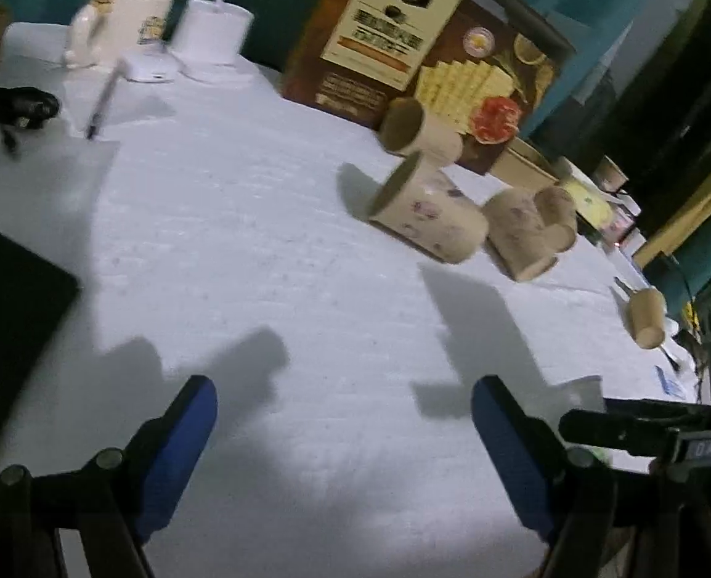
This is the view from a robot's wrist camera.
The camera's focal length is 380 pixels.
farther from lens, point (479, 126) or point (507, 71): Point (479, 126).
point (134, 227) depth (from camera): 197 mm.
point (52, 136) camera depth: 194 mm.
